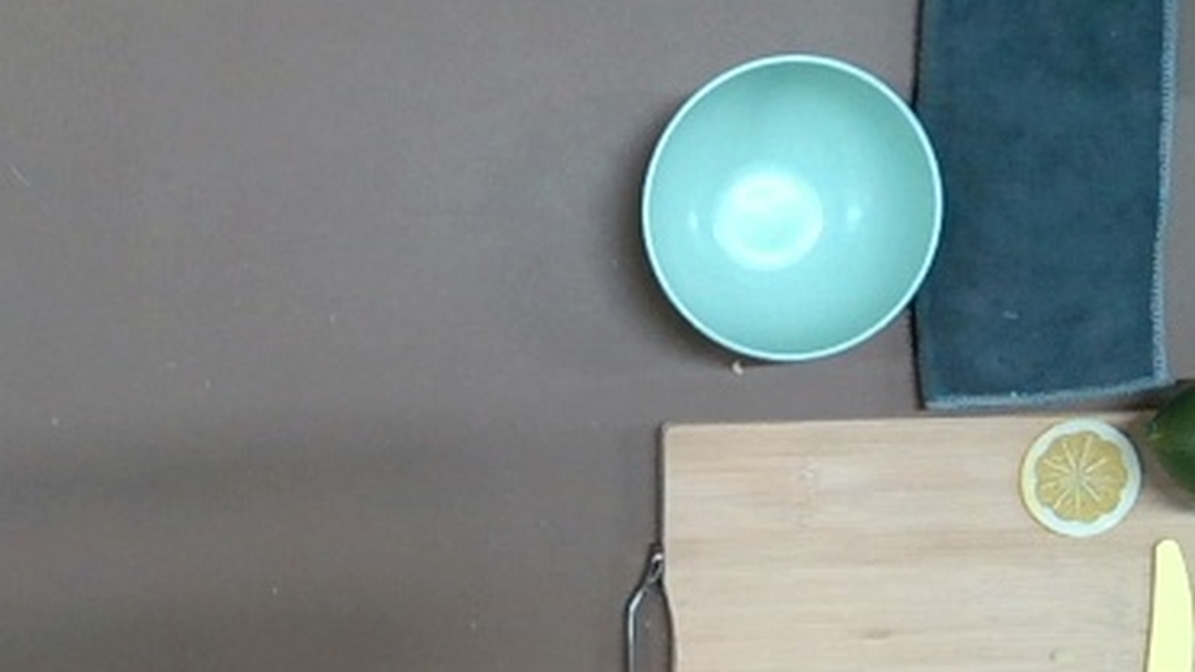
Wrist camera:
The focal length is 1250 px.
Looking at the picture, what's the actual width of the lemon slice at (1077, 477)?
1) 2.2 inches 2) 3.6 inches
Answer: 1)
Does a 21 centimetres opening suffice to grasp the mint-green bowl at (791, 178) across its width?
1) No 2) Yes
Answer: 2)
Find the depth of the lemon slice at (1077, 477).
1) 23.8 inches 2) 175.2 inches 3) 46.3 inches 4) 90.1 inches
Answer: 1)
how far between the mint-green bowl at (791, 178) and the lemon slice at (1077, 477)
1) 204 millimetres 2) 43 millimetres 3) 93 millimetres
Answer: 1)
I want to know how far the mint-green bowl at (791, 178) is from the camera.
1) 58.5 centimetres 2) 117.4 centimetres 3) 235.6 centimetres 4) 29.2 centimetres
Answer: 1)
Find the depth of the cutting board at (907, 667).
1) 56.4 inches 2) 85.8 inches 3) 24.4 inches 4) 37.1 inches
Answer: 3)
